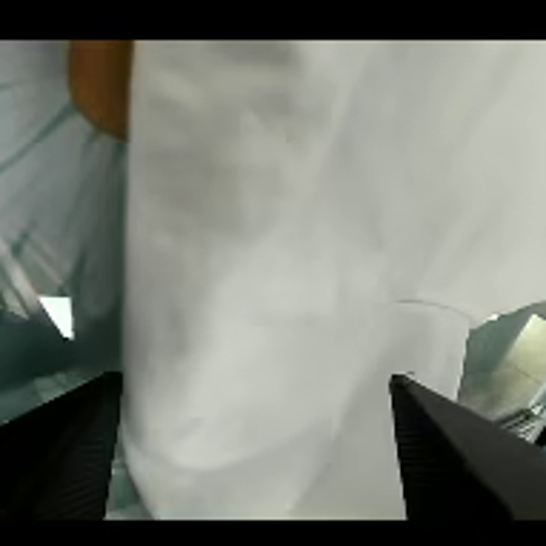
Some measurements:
Prompt: Please report the distance between the lens and the point at x=52, y=172. I need it in inches. Digits only.
Response: 5.2

Prompt: How far away from the viewer does the point at x=98, y=64 sit in inches? Digits only.
Response: 5.0

Prompt: How far back from the lens is the point at x=112, y=181 in inches? Digits only.
Response: 5.6

Prompt: depth from camera for the point at x=84, y=92
I need it in inches. Digits only.
Response: 5.0

Prompt: please estimate depth for the point at x=104, y=218
I need it in inches. Digits only.
Response: 5.7

Prompt: Depth of the point at x=130, y=124 from the viewer in inches? Digits only.
Response: 5.5

Prompt: Tell me the distance from the viewpoint to the point at x=47, y=172. I need it in inches. Digits only.
Response: 5.2

